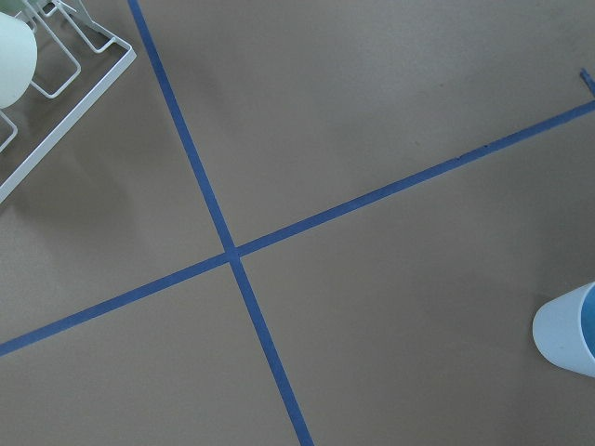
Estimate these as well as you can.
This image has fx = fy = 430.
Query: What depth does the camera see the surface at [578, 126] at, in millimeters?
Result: Looks like 428mm.
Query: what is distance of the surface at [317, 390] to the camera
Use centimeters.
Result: The depth is 36.1cm.
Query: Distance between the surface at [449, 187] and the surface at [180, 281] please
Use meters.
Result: My estimate is 0.264m.
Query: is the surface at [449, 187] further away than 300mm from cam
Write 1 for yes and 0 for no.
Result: 1
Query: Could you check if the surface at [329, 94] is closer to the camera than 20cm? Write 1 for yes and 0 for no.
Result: 0
